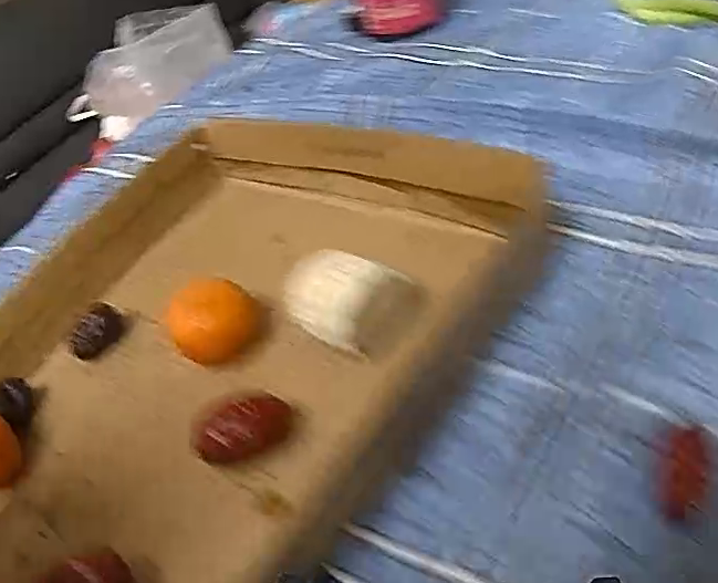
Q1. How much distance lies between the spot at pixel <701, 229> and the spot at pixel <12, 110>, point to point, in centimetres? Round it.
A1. 110

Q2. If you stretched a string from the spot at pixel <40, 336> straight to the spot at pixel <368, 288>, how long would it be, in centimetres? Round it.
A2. 18

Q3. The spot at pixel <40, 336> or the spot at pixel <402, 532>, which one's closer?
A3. spot at pixel <402, 532>

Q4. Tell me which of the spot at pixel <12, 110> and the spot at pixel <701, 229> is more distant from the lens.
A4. spot at pixel <12, 110>

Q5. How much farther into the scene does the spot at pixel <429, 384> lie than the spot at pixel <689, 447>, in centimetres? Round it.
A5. 4

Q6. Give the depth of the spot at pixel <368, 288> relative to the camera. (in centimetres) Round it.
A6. 22

